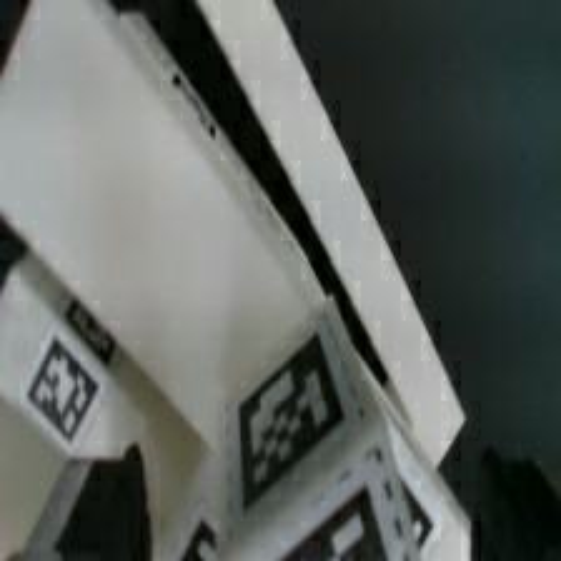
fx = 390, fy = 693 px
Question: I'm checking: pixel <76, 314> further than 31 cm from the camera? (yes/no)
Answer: No

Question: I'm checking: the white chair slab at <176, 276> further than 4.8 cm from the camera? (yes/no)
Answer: Yes

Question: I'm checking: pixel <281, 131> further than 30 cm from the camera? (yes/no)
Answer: No

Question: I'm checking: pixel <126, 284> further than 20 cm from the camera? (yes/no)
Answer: No

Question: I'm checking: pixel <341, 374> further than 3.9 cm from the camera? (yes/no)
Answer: Yes

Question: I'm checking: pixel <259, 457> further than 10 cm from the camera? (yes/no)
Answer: No

